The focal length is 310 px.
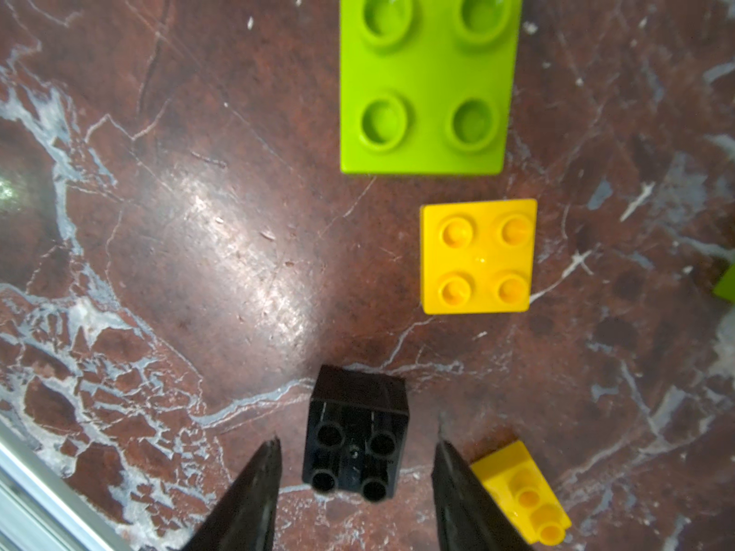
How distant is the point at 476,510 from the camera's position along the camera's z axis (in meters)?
0.07

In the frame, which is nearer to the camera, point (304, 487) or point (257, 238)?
point (257, 238)

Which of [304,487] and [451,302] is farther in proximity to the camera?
[304,487]

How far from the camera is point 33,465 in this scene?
0.13 m

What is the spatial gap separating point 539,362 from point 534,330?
0.037 ft

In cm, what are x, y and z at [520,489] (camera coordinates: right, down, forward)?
(5.3, 6.9, 10.9)

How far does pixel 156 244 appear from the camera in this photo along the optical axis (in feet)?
0.35

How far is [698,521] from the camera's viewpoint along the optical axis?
12.5cm

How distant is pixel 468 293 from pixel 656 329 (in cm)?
6.9

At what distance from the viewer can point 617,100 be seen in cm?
9.2

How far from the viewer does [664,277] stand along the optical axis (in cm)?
10.4

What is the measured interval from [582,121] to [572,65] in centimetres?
1.5

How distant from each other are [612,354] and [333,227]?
0.342 ft

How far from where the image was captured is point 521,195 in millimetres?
100

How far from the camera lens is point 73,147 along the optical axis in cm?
9.9

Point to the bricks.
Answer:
(476, 255)

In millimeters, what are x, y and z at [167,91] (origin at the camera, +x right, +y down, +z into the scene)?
(-63, -54, 94)

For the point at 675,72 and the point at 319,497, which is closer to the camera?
the point at 675,72
